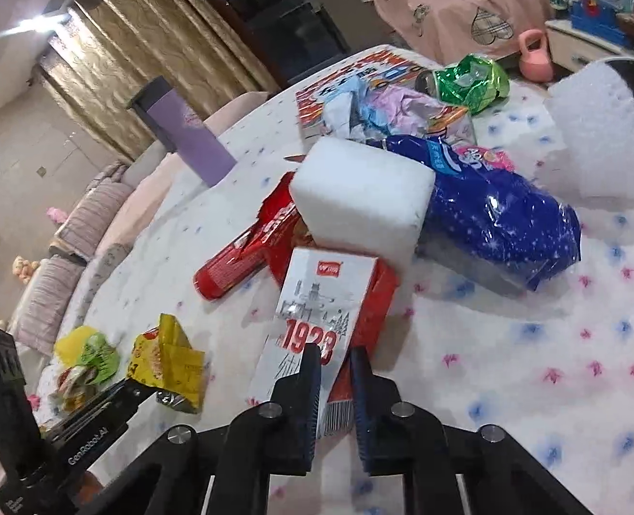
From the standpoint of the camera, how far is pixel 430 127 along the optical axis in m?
0.176

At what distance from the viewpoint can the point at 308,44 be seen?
284.5cm

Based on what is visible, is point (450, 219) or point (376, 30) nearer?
point (450, 219)

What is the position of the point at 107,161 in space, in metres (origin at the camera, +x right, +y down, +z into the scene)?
(-2.060, -0.967, 2.277)

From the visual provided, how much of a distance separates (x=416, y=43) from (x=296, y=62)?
2.386m

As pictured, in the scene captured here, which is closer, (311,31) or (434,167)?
(434,167)

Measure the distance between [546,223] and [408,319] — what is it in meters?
0.082

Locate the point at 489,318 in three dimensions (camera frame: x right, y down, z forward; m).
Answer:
(0.080, 0.027, 0.119)

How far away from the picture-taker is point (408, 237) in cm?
11.4

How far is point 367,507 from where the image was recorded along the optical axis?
0.094 metres

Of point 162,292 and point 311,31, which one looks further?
point 311,31

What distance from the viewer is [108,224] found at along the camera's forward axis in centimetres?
186.8

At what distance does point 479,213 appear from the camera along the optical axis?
11.1 centimetres

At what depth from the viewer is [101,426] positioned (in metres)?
0.112

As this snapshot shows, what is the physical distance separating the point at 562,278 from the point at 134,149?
2936 mm

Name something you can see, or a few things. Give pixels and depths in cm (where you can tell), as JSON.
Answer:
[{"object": "blue bag", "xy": [494, 224], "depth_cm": 10.7}, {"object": "crumpled green wrapper", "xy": [470, 79], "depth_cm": 20.7}, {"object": "red canister", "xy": [233, 268]}, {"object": "white foam block", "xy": [364, 200], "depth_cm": 11.0}]

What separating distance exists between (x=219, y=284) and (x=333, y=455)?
0.537ft

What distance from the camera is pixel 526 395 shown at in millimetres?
89
